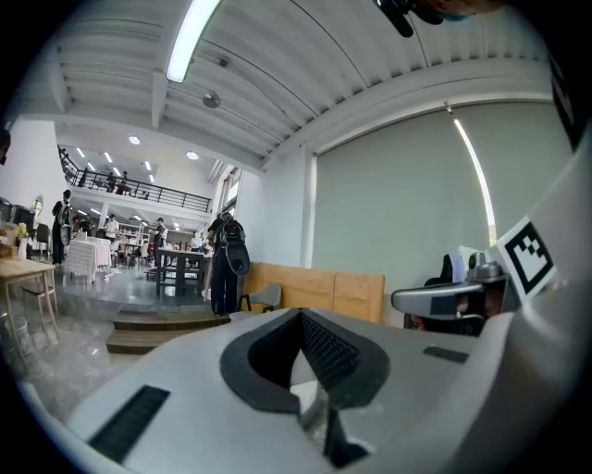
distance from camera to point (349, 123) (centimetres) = 129
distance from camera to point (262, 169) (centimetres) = 241
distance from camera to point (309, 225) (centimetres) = 164
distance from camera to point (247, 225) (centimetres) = 259
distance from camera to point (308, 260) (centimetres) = 158
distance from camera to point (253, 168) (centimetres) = 230
